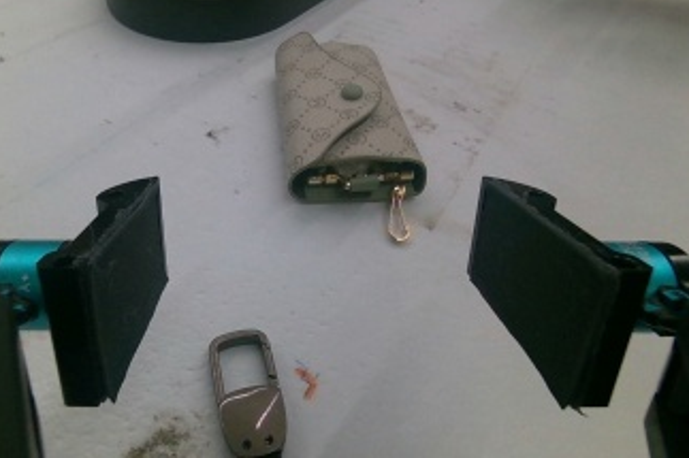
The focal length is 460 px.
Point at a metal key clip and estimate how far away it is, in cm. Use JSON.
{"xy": [250, 407], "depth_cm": 14.8}
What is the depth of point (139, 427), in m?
0.147
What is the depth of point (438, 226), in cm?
20.9
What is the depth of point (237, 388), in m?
0.156
